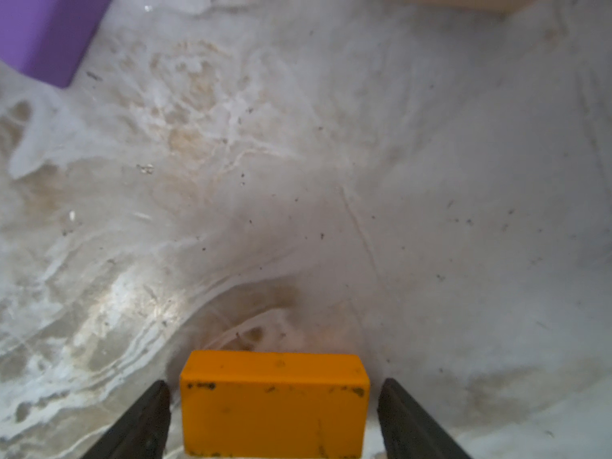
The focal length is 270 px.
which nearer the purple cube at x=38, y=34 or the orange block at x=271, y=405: purple cube
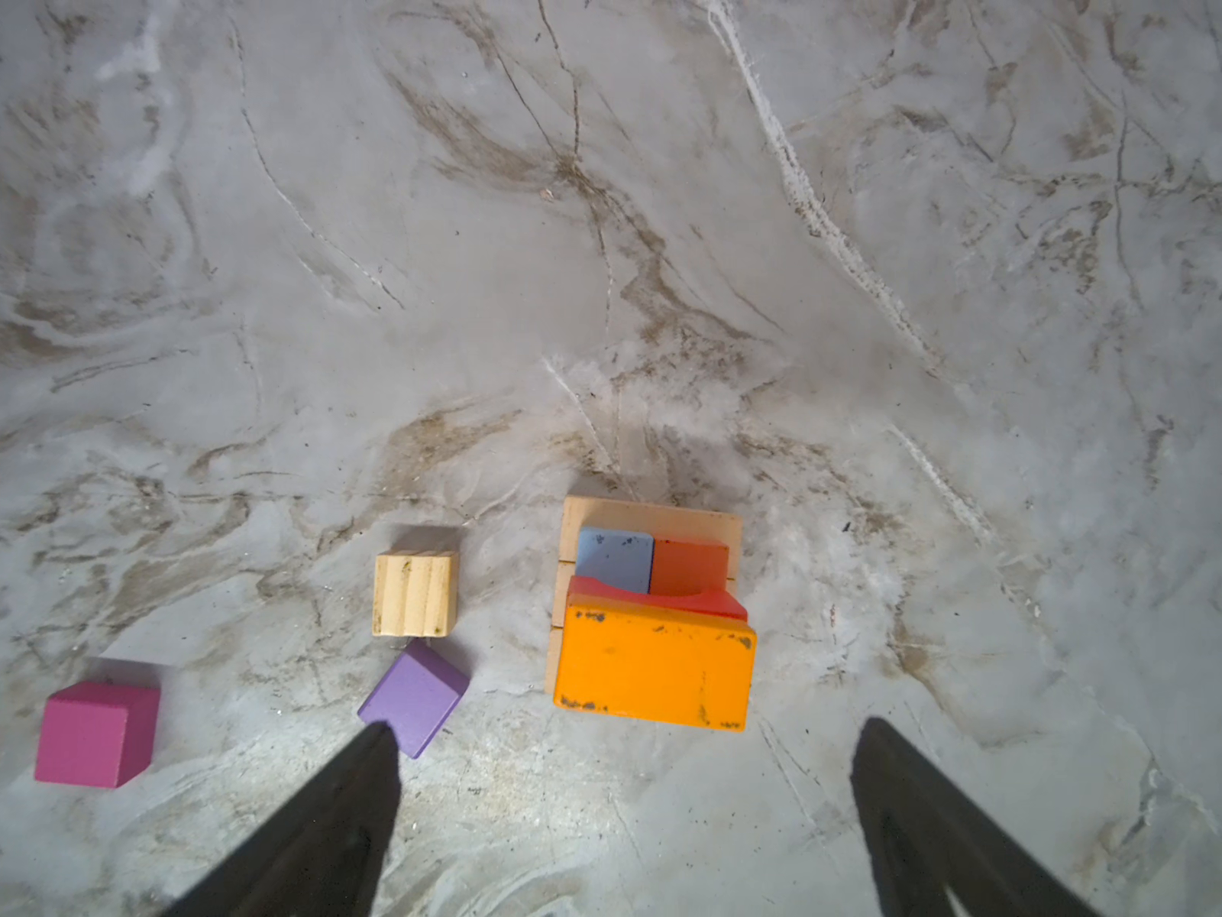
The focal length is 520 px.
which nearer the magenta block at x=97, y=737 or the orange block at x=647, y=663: orange block
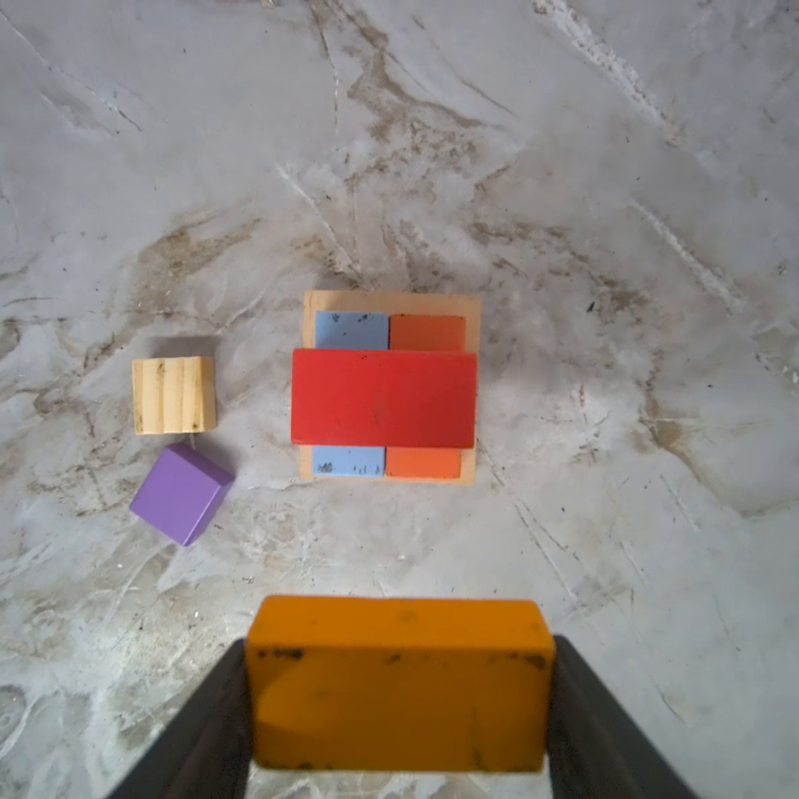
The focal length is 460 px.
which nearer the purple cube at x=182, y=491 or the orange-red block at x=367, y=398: orange-red block
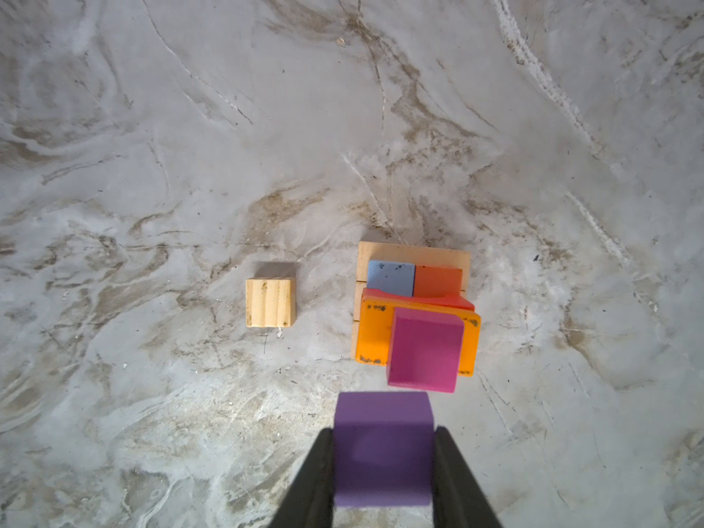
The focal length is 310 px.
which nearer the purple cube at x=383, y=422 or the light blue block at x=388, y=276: purple cube
